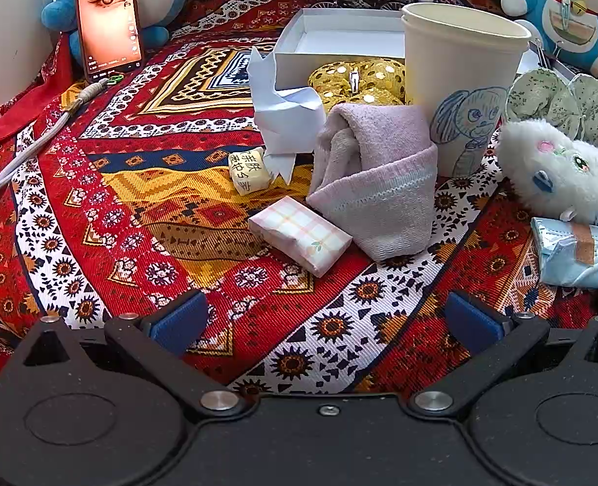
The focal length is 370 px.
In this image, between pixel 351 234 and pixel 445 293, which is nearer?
pixel 445 293

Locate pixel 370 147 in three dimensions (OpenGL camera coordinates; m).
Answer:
(0.033, 0.045, -0.164)

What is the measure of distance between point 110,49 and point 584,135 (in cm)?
49.5

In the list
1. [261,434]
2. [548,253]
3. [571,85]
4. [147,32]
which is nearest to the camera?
[261,434]

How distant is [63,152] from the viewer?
0.847 ft

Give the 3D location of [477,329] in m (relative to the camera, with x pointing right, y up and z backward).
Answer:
(0.055, -0.028, -0.102)

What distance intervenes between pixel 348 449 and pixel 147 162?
23.4cm

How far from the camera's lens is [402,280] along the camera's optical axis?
0.531 ft

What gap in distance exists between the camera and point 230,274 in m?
0.172

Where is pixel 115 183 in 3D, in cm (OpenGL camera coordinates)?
(-12.4, 3.7, -22.1)

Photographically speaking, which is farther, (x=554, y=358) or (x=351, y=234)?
(x=351, y=234)

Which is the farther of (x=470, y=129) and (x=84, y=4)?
(x=84, y=4)

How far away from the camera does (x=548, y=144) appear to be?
16.9 centimetres

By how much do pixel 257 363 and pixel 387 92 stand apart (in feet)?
0.566

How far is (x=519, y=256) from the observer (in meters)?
0.162

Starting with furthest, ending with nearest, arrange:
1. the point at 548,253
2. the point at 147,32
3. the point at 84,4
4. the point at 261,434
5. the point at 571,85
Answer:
the point at 147,32
the point at 84,4
the point at 571,85
the point at 548,253
the point at 261,434

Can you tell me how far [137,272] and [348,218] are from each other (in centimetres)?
10.9

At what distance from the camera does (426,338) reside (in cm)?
14.2

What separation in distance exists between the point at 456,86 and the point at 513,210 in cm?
8.0

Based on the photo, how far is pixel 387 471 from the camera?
4.6cm

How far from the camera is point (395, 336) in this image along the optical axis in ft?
0.470

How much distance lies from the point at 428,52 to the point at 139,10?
1.393 ft

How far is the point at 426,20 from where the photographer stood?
0.492 ft
